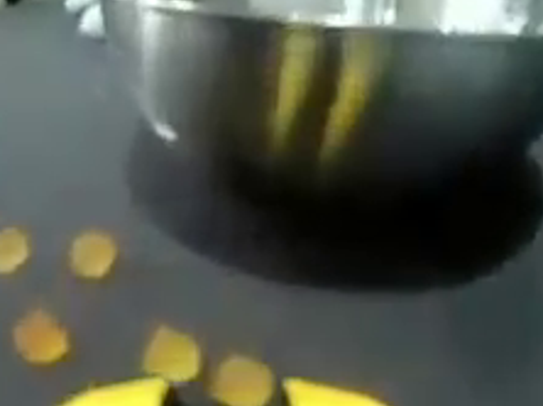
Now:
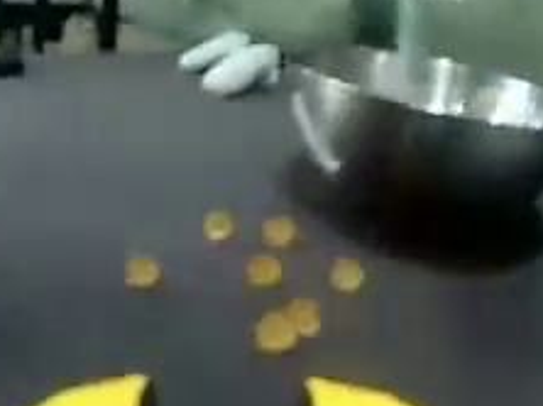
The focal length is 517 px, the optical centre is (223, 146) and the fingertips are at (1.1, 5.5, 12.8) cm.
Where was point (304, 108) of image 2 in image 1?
[129, 47]
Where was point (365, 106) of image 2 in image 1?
[209, 31]
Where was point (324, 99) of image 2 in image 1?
[144, 30]
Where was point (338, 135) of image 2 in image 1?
[168, 83]
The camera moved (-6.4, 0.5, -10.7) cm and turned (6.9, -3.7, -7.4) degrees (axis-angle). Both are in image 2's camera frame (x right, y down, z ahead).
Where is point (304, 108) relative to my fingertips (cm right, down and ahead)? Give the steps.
In image 1: (129, 47)
Lens distortion: small
With the camera's turn undone = (129, 47) rotated by (-6.9, 3.7, 7.4) degrees = (174, 102)
Shift in x = 174 − 304 = -130 px
Pixels from centre = 174 − 223 = -49 px
Depth = (focal length × move right − pixels from centre × move ahead) / shift = (517 × (-6.4) − (-49) × (-10.7)) / (-130) = (-3308.8 − 524.3) / (-130) = -3833.1 / (-130) = 29.5 cm
Right of the camera = (x − centre x) × depth / focal length = (304 − 223) × 29.5 / 517 = 4.6 cm
Down from the camera = (y − centre y) × depth / focal length = (108 − 146) × 29.5 / 517 = -2.2 cm
Offset = (right, down, depth) − fingertips = (4.6, -2.2, 29.5) − (1.1, 5.5, 12.8) = (3.5, -7.7, 16.7) cm
Between the fingers? no
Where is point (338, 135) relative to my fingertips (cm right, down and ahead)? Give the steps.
In image 1: (168, 83)
Lens distortion: small
With the camera's turn undone = (168, 83) rotated by (-6.9, 3.7, 7.4) degrees = (206, 141)
Shift in x = 206 − 338 = -132 px
Pixels from centre = 206 − 223 = -17 px
Depth = (focal length × move right − pixels from centre × move ahead) / shift = (517 × (-6.4) − (-17) × (-10.7)) / (-132) = (-3308.8 − 181.9) / (-132) = -3490.7 / (-132) = 26.4 cm
Right of the camera = (x − centre x) × depth / focal length = (338 − 223) × 26.4 / 517 = 5.9 cm
Down from the camera = (y − centre y) × depth / focal length = (135 − 146) × 26.4 / 517 = -0.6 cm
Offset = (right, down, depth) − fingertips = (5.9, -0.6, 26.4) − (1.1, 5.5, 12.8) = (4.8, -6.1, 13.6) cm
Between the fingers? no
